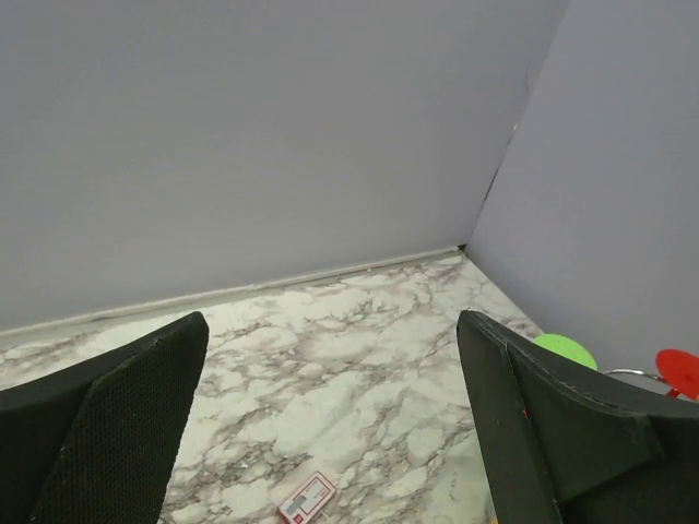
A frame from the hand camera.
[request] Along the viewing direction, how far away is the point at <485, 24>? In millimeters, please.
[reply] 720 mm
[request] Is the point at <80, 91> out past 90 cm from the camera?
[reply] No
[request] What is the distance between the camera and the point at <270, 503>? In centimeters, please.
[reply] 53.3 cm
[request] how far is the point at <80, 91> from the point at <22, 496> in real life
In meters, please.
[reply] 0.581 m
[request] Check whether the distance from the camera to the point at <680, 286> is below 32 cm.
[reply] No
